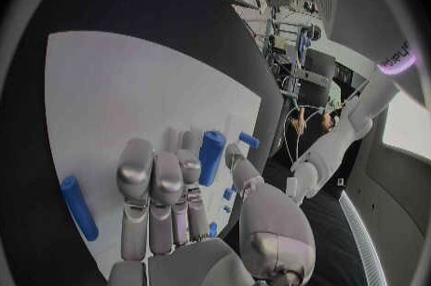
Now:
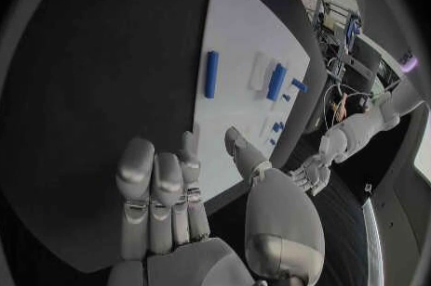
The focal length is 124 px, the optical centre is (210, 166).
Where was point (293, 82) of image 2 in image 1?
[241, 137]
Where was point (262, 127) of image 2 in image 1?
[206, 205]
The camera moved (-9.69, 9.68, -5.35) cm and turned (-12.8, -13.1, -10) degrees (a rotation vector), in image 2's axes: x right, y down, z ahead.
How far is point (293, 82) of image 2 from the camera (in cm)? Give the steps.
In image 1: (241, 137)
Lens distortion: too large to triangulate
Estimated depth ≈ 26.6 cm
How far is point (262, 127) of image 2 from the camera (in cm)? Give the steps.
In image 1: (206, 205)
Lens distortion: too large to triangulate
Estimated depth ≈ 31.9 cm
